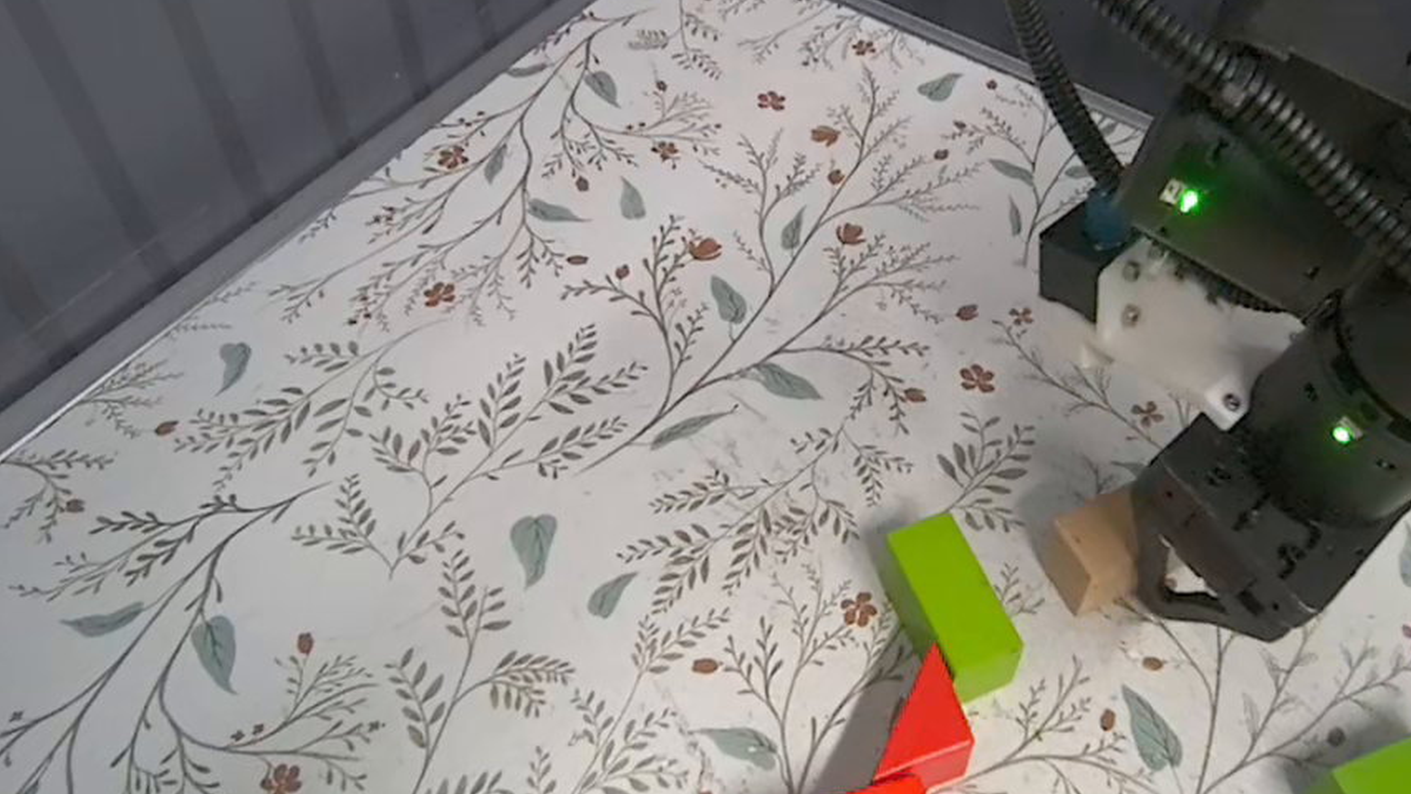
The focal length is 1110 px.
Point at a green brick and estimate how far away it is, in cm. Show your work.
Pixel: (951, 610)
Edge pixels: (904, 527), (994, 689)
Span in the image = √((994 - 904)² + (689 - 527)²) = 185 px
Actual span ≈ 6.6 cm
Depth = focal length × actual span / span in the image = 1110 × 6.6 / 185 = 39.6 cm
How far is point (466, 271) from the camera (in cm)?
53.5
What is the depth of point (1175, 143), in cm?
28.4
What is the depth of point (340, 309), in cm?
51.7
